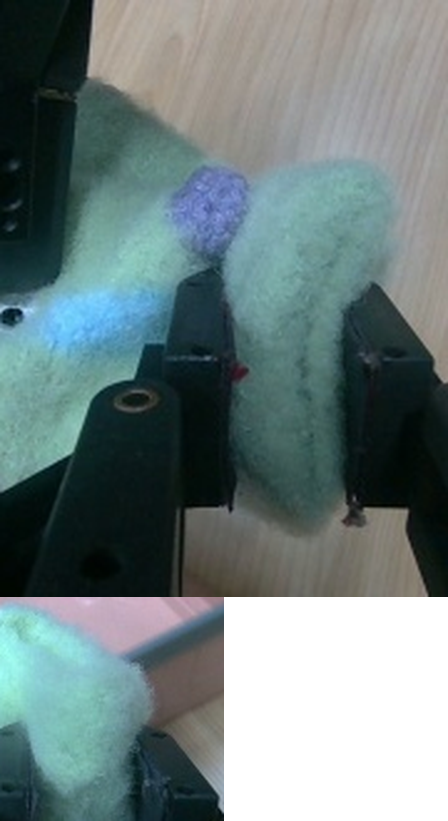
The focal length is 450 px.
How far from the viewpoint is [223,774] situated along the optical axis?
0.26 meters

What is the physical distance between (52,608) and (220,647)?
0.481 feet

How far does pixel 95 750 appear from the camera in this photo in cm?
8.5

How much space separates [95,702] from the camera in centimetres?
8.6

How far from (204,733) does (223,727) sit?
11 millimetres

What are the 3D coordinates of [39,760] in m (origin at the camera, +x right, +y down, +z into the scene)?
(-0.014, 0.010, 0.085)

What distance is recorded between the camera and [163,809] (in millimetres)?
76

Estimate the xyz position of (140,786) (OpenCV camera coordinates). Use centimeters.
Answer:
(0.5, 1.5, 8.7)

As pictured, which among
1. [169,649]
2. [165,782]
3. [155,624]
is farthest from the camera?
[155,624]

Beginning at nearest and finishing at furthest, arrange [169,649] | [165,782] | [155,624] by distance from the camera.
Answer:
1. [165,782]
2. [169,649]
3. [155,624]

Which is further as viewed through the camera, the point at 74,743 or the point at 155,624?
the point at 155,624

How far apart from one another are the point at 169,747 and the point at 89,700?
0.02 m

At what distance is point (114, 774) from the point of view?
0.09 m

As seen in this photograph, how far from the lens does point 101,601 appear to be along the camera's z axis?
33.8cm

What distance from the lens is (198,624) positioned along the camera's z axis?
0.20 meters

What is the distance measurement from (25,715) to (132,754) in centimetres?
2.3

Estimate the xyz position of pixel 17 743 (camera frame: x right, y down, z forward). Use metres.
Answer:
(-0.018, 0.007, 0.084)

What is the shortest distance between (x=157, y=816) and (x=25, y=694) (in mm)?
34

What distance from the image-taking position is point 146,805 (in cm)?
8.3

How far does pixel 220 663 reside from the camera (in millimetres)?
253

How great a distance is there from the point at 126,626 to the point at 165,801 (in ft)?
0.84

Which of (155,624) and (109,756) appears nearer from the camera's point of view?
(109,756)
